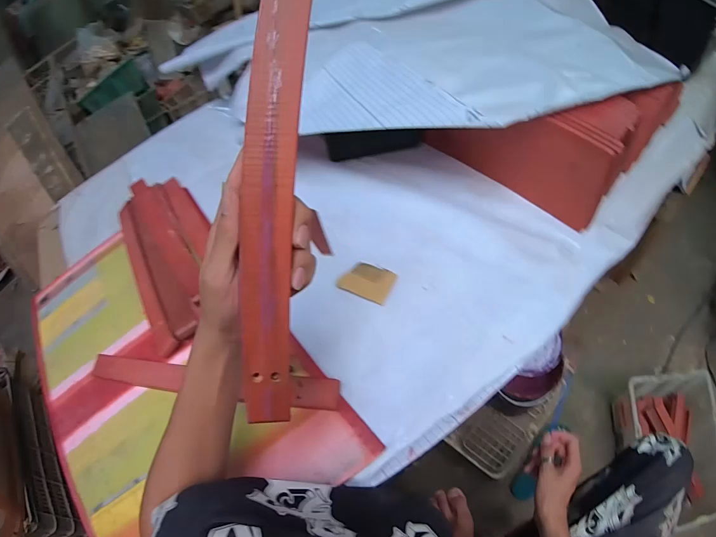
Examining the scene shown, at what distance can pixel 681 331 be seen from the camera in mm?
1074

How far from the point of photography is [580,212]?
50.7 centimetres

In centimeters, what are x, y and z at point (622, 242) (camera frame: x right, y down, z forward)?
(41.4, -4.7, 51.3)

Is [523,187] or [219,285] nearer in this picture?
[219,285]

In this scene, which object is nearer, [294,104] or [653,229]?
[294,104]

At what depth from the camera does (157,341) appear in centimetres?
47.8

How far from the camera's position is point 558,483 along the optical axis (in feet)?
1.328

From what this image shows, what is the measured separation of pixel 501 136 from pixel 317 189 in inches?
12.40

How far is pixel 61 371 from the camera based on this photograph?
47.5 centimetres

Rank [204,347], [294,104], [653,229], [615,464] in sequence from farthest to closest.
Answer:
[653,229] > [615,464] > [204,347] > [294,104]

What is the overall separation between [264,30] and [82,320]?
1.817 ft

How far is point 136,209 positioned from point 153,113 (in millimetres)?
1532

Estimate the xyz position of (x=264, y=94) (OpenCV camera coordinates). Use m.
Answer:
(-0.061, -0.115, 0.234)

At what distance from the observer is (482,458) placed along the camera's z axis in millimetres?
827

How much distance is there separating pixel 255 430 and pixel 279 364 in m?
0.183

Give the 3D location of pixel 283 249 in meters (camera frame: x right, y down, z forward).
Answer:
(-0.050, -0.013, 0.261)

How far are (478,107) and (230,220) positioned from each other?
36.0cm

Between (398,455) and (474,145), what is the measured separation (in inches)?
18.79

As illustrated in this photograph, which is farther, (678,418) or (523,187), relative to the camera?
(678,418)

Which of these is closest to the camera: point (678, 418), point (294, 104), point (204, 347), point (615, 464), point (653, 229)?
point (294, 104)

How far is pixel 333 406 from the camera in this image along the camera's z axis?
0.414m

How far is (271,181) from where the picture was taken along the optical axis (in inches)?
9.75

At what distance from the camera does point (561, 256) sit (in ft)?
1.685
